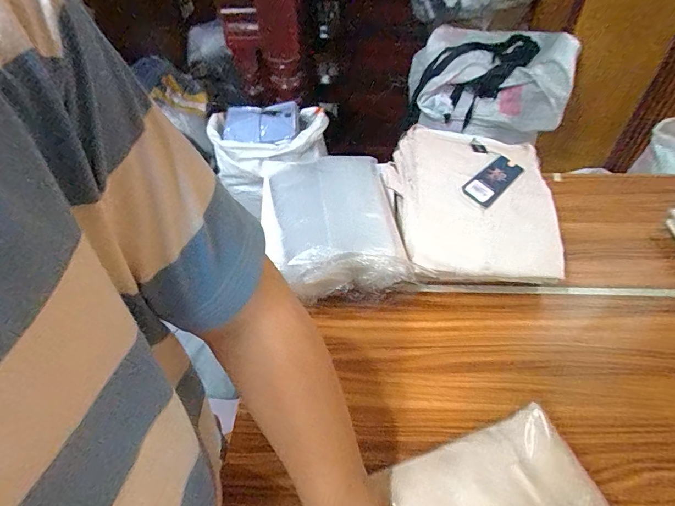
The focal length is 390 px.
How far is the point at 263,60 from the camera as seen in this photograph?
4.581 feet

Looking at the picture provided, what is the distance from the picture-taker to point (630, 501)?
404 mm

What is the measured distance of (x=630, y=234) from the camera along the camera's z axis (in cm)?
65.9

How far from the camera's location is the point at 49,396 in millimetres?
183

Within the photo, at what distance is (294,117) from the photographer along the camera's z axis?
1410 millimetres

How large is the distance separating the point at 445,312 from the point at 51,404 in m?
0.48

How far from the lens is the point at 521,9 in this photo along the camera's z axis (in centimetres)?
133.4

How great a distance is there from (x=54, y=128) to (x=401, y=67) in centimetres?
166.6

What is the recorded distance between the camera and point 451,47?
1396mm

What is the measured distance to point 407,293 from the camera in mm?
590

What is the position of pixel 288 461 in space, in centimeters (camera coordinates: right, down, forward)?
(-4.2, 17.9, 33.6)

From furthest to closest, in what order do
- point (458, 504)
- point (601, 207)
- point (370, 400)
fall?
1. point (601, 207)
2. point (370, 400)
3. point (458, 504)

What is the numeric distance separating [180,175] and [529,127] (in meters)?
1.36

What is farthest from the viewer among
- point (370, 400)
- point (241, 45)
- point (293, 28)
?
point (241, 45)

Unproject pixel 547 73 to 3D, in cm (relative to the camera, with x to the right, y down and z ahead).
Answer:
(67.5, -57.6, 126.1)

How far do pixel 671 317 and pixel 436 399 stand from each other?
0.36 m

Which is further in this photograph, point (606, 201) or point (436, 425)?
point (606, 201)

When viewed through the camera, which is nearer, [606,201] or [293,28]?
[606,201]

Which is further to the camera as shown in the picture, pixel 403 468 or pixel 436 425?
pixel 436 425

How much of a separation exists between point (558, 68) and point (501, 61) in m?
0.18

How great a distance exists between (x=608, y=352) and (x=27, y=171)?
62.2 cm

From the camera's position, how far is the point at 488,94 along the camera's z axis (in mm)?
1329

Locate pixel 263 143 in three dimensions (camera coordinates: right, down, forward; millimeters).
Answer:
(-259, -379, 1363)
